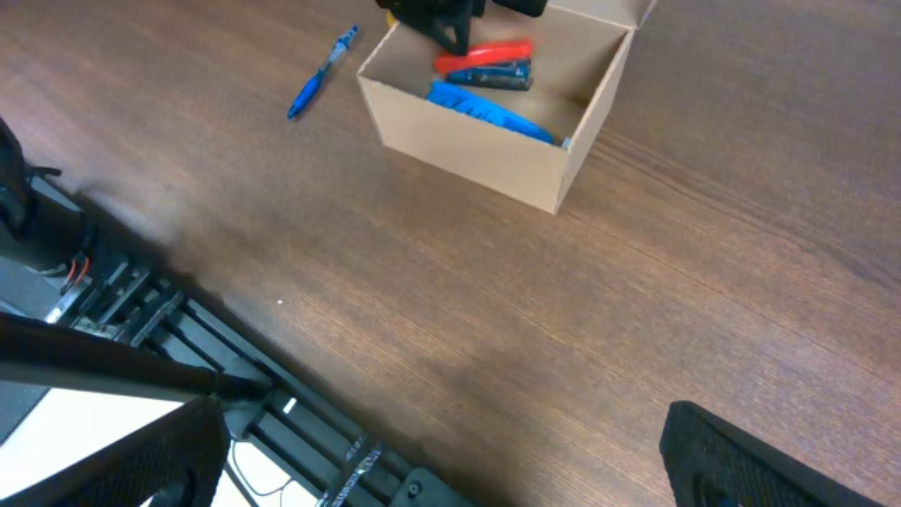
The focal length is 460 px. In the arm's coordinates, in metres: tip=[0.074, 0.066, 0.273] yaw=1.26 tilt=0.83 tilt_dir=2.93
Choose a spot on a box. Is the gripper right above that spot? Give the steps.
Box: pixel (583, 33)
Spot straight below the gripper: (486, 437)
Gap right in the picture: about 0.098 m
Gap up in the picture: about 0.329 m
Picture right, in the arm's axes = (cos(yaw), sin(yaw)) = (cos(1.26), sin(1.26)) = (0.306, 0.952)
Picture up, in the arm's axes = (-sin(yaw), cos(yaw)) = (-0.952, 0.306)
Move = gap right * picture right + gap up * picture up = 0.098 * (0.306, 0.952) + 0.329 * (-0.952, 0.306) = (-0.283, 0.194) m
Goal = tip + move = (0.074, 0.066) + (-0.283, 0.194) = (-0.209, 0.260) m
Length of the move = sqrt((-0.283)^2 + 0.194^2) = 0.343 m
Lined up (within 0.02 m)? 0.343 >= 0.02, so no
